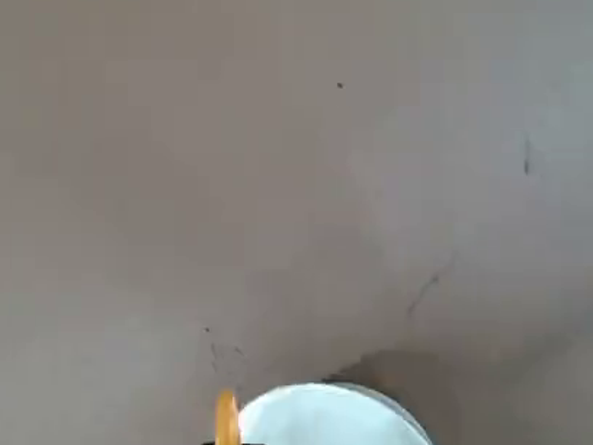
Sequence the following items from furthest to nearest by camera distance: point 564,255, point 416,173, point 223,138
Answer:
point 223,138
point 416,173
point 564,255

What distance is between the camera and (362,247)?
0.30 meters

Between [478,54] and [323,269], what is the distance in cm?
13.0

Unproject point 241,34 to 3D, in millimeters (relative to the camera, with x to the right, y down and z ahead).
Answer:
(-31, -104, 321)

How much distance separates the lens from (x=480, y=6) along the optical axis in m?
0.28

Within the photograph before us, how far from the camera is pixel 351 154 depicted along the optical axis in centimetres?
30.0

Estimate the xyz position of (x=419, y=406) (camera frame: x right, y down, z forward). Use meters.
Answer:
(0.063, 0.095, 0.286)

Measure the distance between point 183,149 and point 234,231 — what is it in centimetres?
5.8

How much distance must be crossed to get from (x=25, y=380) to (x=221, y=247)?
179 millimetres

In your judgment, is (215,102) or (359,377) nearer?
(359,377)

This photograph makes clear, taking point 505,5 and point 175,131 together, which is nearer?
point 505,5

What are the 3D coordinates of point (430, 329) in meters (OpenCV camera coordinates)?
(0.068, 0.054, 0.285)

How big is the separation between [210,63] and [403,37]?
0.11m

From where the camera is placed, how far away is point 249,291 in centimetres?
31.7

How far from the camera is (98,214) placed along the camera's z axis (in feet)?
1.16

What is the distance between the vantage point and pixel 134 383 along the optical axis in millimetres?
342

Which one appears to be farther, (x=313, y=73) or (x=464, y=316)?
(x=313, y=73)

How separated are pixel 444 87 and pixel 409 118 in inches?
0.85

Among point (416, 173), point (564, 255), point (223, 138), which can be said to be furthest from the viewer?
point (223, 138)

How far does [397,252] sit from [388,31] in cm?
11.1

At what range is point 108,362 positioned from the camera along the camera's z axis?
34.9cm

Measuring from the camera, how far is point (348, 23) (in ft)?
0.99

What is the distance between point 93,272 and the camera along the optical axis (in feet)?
1.16
